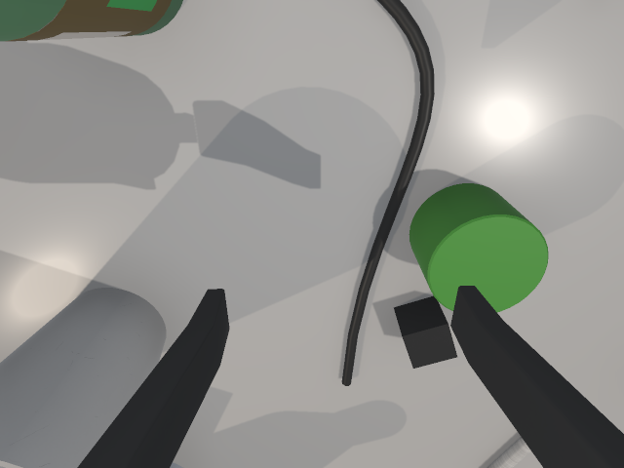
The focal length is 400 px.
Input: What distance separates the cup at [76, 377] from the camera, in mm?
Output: 168 mm
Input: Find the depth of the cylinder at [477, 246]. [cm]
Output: 17.3 cm
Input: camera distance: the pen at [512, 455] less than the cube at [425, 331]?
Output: nope
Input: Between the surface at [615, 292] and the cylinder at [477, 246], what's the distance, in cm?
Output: 12.4 cm
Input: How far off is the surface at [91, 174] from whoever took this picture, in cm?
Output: 20.0 cm
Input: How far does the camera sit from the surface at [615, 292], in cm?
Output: 23.3 cm
